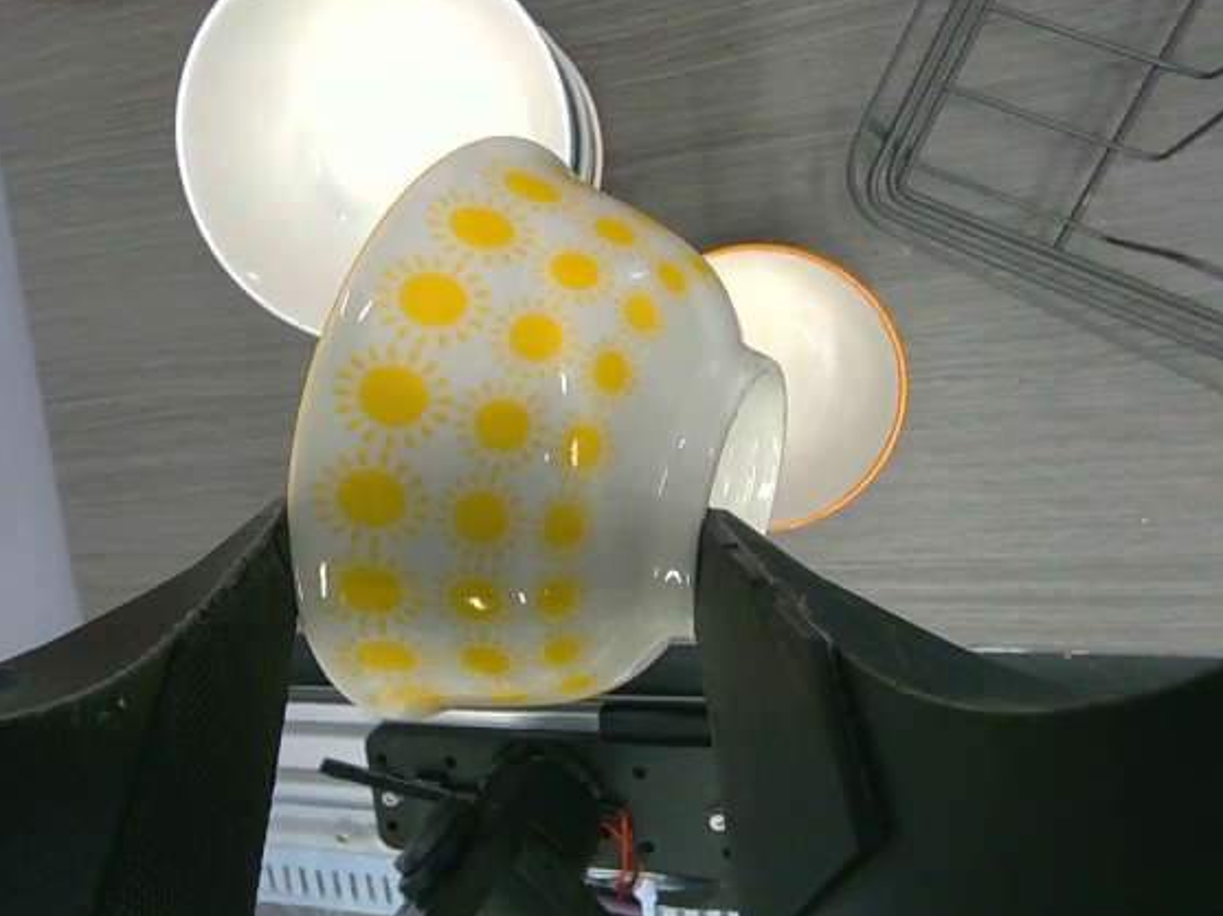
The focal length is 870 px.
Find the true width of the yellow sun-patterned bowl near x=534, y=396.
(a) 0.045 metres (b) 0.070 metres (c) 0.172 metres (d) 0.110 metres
b
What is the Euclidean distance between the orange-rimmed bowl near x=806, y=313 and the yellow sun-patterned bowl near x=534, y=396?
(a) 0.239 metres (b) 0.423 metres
a
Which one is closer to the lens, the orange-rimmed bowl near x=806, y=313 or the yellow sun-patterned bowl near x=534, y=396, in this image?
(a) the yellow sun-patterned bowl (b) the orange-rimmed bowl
a
